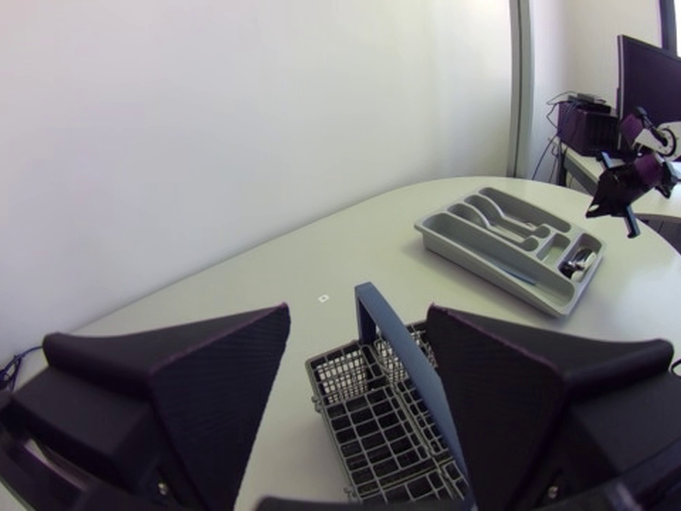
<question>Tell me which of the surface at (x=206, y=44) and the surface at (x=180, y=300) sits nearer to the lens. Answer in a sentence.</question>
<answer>Pretty sure it's the surface at (x=206, y=44).</answer>
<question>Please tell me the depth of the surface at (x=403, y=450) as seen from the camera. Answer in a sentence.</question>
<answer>The depth is 0.241 m.</answer>
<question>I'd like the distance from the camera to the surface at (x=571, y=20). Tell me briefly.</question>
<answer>Estimated at 1.198 m.</answer>
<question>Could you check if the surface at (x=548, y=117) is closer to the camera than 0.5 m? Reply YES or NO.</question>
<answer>NO</answer>
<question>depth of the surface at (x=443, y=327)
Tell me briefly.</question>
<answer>Approximately 0.092 m.</answer>
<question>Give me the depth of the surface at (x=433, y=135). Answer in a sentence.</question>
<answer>I'd say 0.970 m.</answer>
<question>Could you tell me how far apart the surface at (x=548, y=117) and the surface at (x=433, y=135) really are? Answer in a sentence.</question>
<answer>I'd say 0.879 m.</answer>
